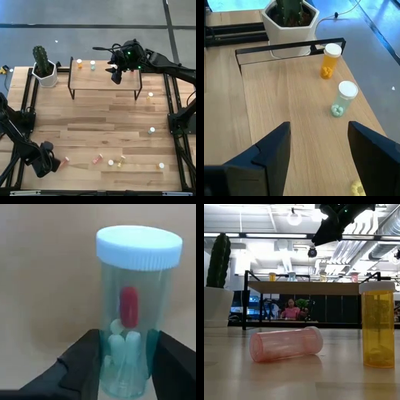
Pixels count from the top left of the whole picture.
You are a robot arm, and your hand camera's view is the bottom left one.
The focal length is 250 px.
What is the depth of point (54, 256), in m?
0.108
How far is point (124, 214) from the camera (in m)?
0.106
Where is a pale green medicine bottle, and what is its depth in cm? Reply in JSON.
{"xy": [129, 311], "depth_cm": 8.6}
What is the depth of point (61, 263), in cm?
11.0
